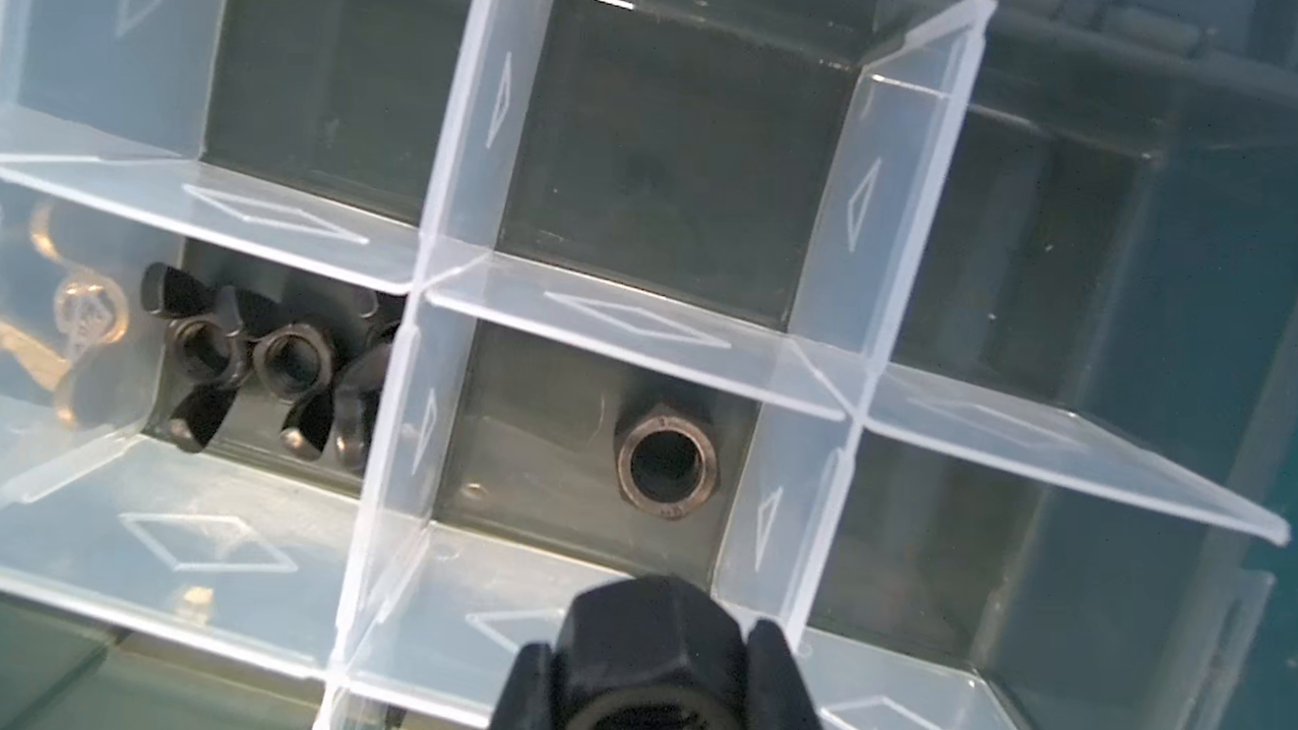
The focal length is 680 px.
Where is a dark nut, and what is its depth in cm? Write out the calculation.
Pixel: (649, 643)
Edge pixels: (559, 683), (743, 683)
Size in pixels = 743 - 559 = 184 px
Physical size ≈ 2.2 cm
Distance = focal length · physical size / size in pixels = 680 · 2.2 / 184 = 8.1 cm
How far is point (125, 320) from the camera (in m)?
0.15
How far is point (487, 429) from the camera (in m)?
0.17
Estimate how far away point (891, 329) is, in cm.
10.6
